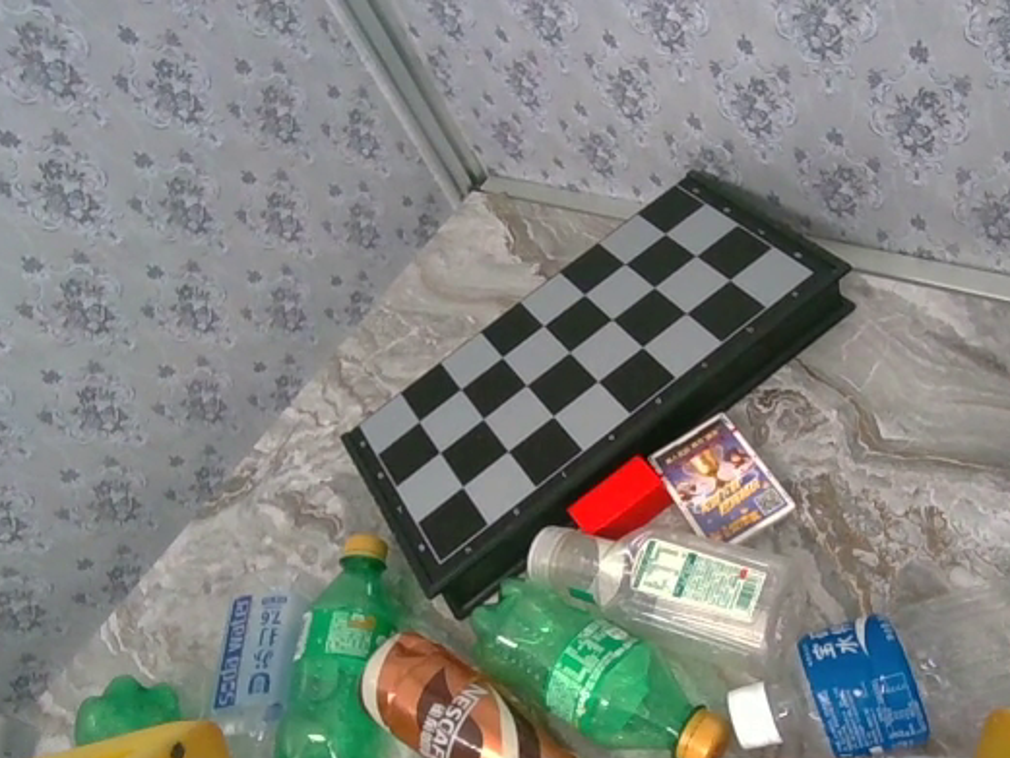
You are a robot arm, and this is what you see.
Prompt: If I add a logo on one half, which half keeps it off the part of the chessboard near [685, 309], right or left?
Response: left

Prompt: If you stood opposite the camera facing the lens, which side is the chessboard near [685, 309] on, left or right?
Response: left

Prompt: The card near [720, 483] would fall on which page of a book spread, right or left, if the image is printed as-is?
Response: right

Prompt: If you convert top-origin pixel y to y-up coordinates using y' = height - y, which has the smaller y', the green bottle near [574, 663] or the card near [720, 483]?
Response: the green bottle

